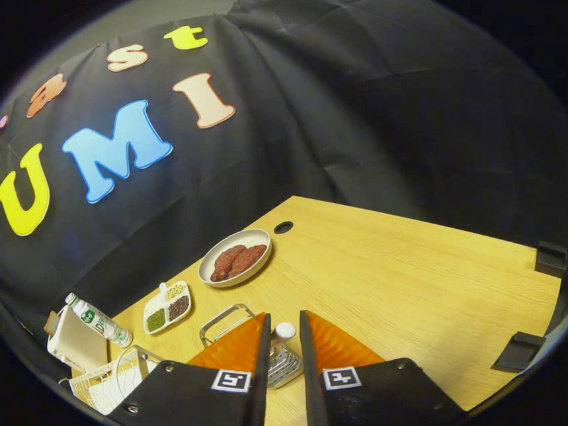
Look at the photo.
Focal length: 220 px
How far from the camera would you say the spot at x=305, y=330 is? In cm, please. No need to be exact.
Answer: 11
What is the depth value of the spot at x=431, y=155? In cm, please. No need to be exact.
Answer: 58
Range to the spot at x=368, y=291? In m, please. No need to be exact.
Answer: 0.26
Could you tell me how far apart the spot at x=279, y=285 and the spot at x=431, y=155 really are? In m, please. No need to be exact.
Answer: 0.66
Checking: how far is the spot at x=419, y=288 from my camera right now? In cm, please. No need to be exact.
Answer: 23
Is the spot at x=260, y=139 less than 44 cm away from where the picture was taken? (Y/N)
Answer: N
